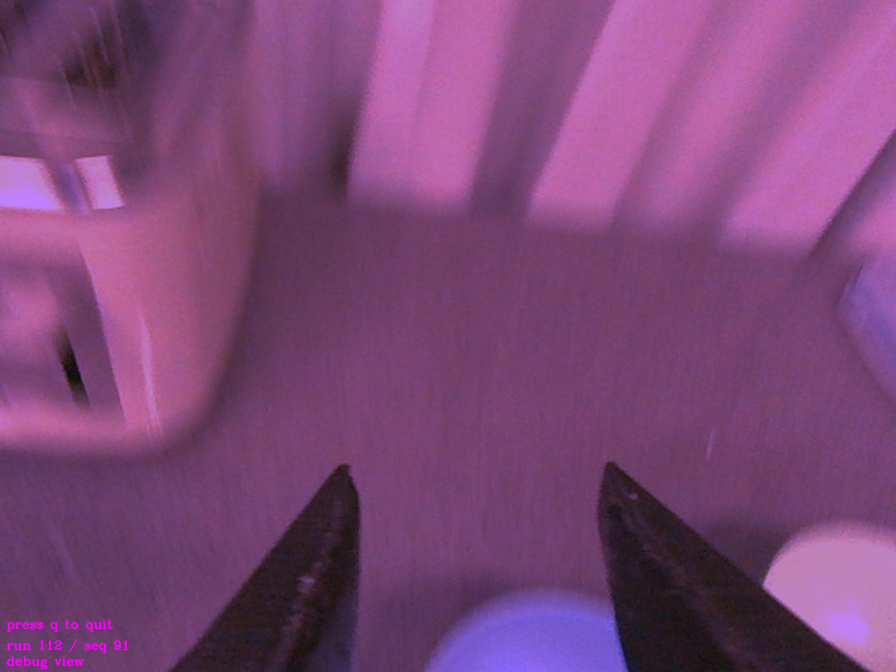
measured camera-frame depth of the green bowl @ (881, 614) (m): 0.357
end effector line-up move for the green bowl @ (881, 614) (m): right 0.236; down 0.231
